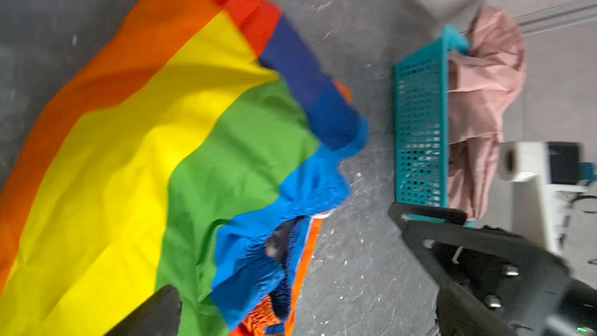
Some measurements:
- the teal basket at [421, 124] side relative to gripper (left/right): right
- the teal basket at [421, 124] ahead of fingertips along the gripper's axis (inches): 14.9
